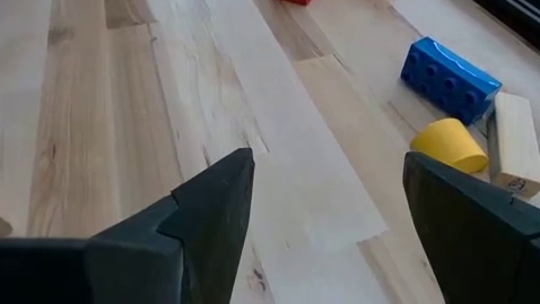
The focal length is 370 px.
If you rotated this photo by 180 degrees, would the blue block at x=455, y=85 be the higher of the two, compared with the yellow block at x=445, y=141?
No.
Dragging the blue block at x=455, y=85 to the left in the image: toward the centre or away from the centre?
Toward the centre.
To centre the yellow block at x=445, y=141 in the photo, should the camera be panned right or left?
Right.
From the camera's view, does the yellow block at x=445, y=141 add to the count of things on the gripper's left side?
No.
